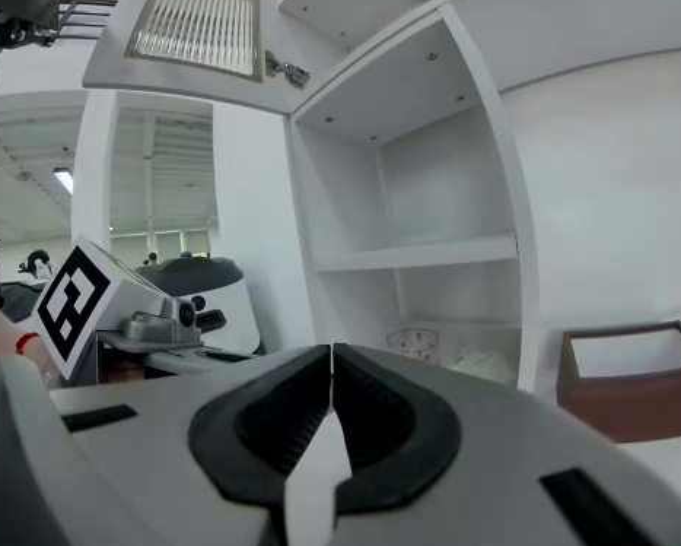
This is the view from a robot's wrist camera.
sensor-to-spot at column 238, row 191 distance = 111 cm.
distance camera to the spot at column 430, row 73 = 21 cm.
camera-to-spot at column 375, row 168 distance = 45 cm.
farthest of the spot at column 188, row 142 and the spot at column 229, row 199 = The spot at column 188, row 142.
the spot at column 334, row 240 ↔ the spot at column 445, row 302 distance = 28 cm.
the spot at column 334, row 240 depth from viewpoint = 36 cm.
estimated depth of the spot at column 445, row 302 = 46 cm.
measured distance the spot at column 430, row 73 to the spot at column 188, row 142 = 297 cm.
